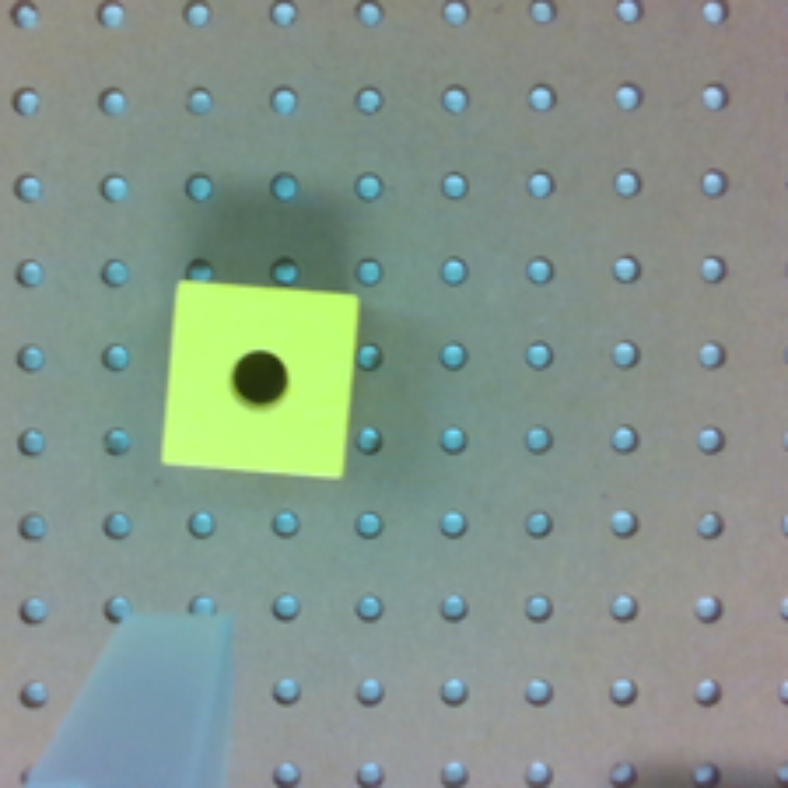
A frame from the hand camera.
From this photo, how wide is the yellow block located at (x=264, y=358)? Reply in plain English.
The yellow block located at (x=264, y=358) is roughly 4.9 centimetres across.

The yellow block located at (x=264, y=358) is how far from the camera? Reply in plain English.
The camera sees the yellow block located at (x=264, y=358) at a depth of 30.7 centimetres.

